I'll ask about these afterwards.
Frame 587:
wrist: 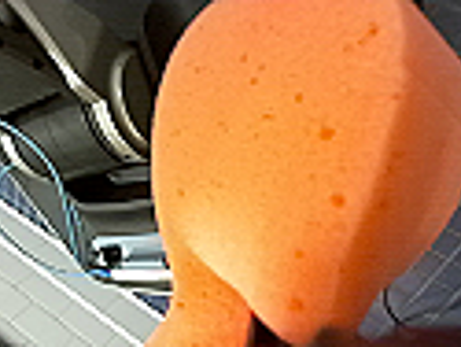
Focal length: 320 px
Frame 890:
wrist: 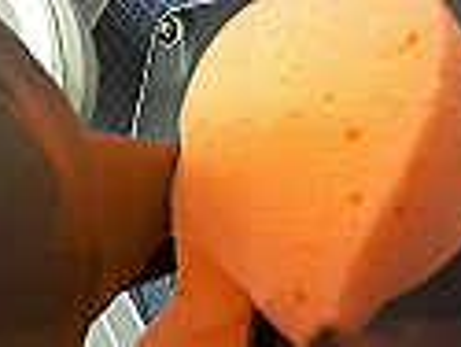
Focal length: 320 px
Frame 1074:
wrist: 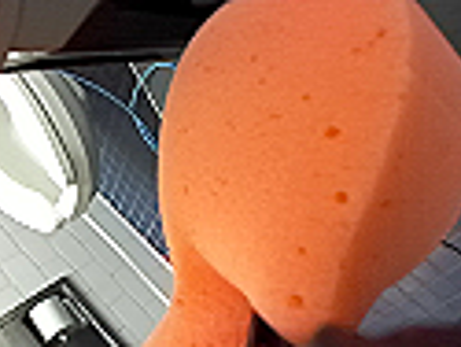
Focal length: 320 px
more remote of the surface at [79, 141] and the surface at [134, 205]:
the surface at [134, 205]
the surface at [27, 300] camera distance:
102.8 cm
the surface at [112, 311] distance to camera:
108.7 cm
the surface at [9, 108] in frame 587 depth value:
31.2 cm
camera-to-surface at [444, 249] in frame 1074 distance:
70.3 cm
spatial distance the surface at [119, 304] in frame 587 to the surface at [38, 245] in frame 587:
34.8 cm
